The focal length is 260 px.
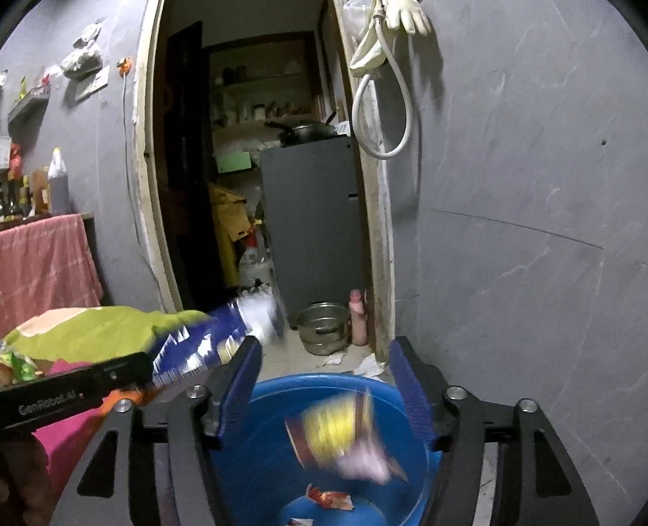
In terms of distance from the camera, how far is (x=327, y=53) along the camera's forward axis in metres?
1.49

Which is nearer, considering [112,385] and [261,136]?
[112,385]

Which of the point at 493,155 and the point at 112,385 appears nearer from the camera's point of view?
the point at 112,385

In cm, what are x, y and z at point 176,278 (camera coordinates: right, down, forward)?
(-50.5, 4.9, 79.8)

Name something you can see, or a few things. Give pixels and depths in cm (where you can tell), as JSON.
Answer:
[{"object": "metal pot", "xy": [325, 325], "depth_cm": 103.5}, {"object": "blue plastic tub", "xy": [282, 389], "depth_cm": 31.7}, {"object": "blurred blue-and-white snack bag", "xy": [214, 342]}, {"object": "blurred yellow-and-red wrapper", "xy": [333, 436]}, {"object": "grey wall", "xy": [517, 244], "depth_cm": 38.6}]

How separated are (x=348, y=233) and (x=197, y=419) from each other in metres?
1.13

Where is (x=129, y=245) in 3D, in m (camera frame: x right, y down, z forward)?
(-0.627, -0.064, 0.677)

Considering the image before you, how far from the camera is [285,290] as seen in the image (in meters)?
1.17

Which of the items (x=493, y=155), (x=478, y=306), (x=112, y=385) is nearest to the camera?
(x=112, y=385)

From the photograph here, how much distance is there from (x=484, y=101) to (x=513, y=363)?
527 mm

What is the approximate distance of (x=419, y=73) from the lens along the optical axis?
21.56 inches

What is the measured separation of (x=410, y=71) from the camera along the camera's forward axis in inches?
23.06

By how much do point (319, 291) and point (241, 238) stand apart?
769mm

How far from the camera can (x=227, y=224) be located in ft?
5.29

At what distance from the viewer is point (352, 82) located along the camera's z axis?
0.70 meters

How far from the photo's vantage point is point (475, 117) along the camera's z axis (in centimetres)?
41.4

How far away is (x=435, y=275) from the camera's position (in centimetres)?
72.6

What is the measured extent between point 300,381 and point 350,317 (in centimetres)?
77.5
